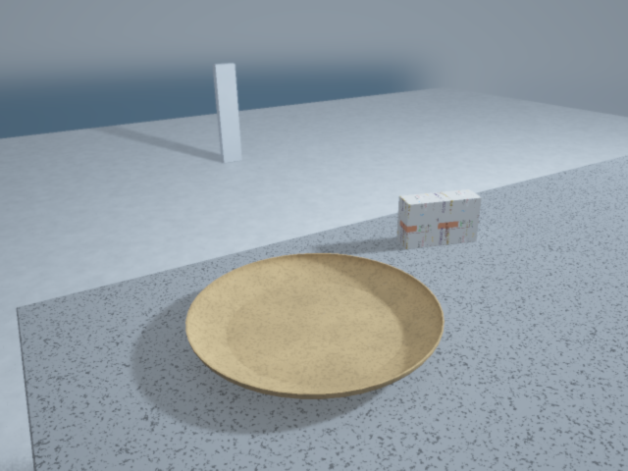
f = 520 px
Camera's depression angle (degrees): 24
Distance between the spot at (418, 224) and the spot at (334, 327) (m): 0.24
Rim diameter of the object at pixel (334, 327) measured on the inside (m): 0.27
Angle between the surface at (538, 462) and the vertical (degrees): 90
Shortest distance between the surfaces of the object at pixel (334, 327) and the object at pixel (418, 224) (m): 0.10
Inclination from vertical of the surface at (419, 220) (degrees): 0
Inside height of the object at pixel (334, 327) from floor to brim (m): 0.02
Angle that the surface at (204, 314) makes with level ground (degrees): 28
